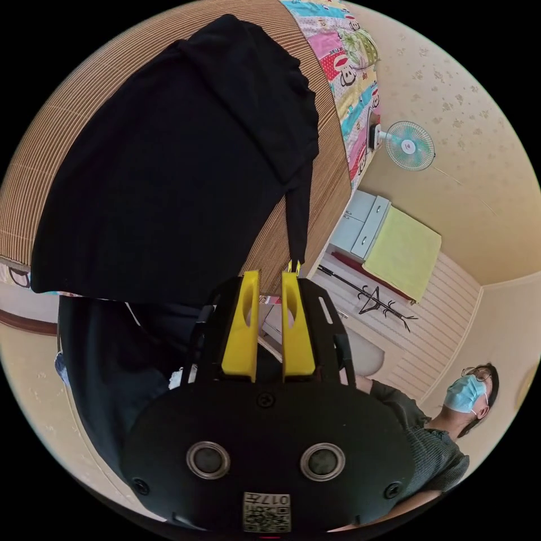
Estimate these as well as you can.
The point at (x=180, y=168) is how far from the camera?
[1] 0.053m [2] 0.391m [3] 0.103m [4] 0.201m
4

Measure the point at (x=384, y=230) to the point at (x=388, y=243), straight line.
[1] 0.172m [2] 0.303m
1

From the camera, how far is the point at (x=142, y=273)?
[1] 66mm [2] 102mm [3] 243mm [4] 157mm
3

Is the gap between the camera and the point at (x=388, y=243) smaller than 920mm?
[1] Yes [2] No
2

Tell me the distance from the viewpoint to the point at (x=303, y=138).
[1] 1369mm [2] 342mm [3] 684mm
2

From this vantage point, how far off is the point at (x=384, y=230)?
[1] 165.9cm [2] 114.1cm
1

